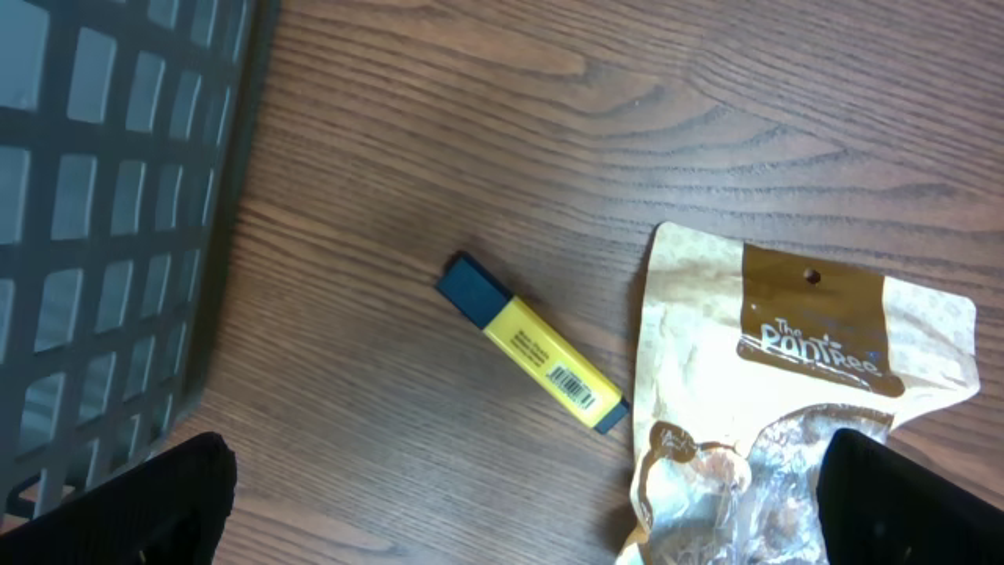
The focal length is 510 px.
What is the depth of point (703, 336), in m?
0.231
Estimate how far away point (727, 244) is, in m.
0.252
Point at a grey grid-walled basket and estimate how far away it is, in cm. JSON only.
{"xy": [123, 79], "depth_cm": 15.3}
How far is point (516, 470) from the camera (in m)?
0.280
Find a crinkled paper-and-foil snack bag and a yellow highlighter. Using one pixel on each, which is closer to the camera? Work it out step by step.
Crinkled paper-and-foil snack bag: at (800, 347), depth ≈ 22.4 cm
Yellow highlighter: at (590, 397), depth ≈ 25.5 cm
Depths: 22.4 < 25.5
Answer: crinkled paper-and-foil snack bag
